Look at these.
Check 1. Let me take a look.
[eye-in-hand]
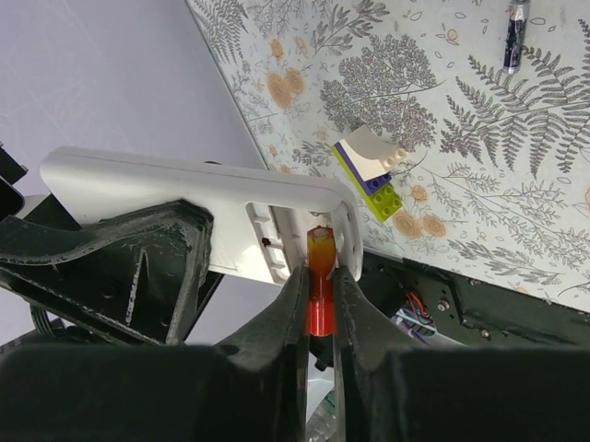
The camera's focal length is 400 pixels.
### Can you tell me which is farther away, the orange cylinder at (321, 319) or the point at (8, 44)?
point at (8, 44)

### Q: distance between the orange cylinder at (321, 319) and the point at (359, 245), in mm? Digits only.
30

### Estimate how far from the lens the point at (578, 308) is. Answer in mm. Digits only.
320

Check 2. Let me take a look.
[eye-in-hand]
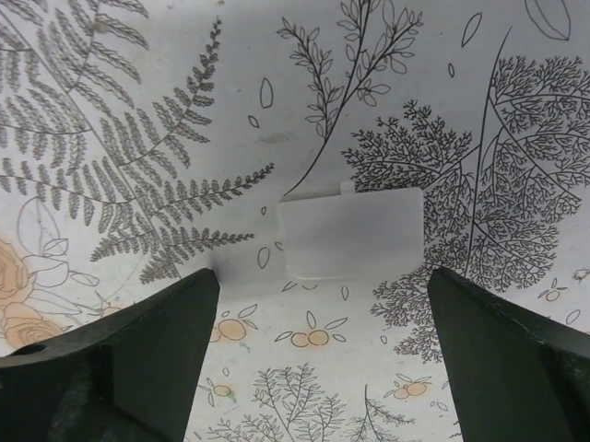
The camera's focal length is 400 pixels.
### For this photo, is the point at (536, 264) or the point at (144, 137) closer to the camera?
point at (144, 137)

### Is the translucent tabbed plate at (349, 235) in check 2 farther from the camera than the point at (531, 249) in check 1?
No.

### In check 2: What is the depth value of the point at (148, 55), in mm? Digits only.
113

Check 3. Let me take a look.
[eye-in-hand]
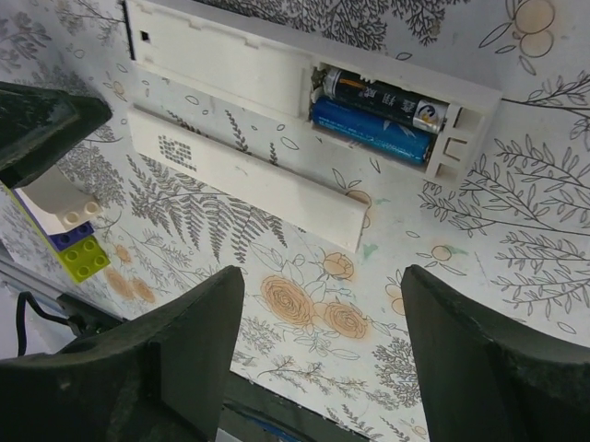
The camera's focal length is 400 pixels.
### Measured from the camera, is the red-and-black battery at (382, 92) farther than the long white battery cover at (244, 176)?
No.

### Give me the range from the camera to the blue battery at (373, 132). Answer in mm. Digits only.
133

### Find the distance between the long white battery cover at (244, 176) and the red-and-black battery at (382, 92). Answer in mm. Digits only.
100

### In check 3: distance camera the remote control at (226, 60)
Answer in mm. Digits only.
151

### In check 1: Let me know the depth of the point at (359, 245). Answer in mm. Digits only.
142

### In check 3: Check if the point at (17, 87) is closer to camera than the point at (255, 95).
No.

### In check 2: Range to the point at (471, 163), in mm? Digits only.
126

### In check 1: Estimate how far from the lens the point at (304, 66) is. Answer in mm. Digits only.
422

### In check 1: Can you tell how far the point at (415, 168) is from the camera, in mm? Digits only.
380

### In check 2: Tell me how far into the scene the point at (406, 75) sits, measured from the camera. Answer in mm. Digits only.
113

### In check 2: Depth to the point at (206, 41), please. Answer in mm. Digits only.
111

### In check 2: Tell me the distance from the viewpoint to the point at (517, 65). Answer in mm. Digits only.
110

